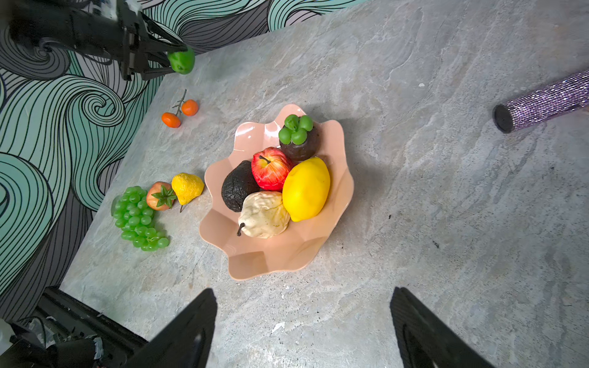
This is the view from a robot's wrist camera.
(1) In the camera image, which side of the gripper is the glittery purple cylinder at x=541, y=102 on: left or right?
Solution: Right
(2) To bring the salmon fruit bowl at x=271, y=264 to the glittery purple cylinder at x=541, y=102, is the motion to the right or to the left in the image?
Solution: Right
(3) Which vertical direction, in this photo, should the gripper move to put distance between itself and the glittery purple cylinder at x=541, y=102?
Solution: Down
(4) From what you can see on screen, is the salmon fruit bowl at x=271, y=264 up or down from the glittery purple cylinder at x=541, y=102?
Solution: Down
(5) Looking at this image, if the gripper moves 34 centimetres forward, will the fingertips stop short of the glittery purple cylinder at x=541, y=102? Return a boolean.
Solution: False
